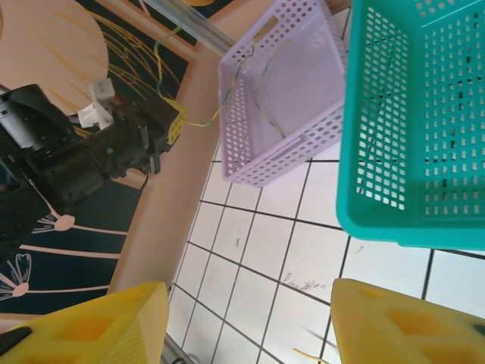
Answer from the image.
Looking at this image, is the tile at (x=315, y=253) placed to the right or the left of the teal basket at (x=411, y=178)?
A: right B: left
=> B
To get to the tile, does the teal basket at (x=411, y=178) need to travel up or down in the frame?
A: down B: up
=> A
If we drive the gripper forward 0.12 m, do the fingertips stop short of the point where they'd be even with the tile?
A: No B: Yes
=> B
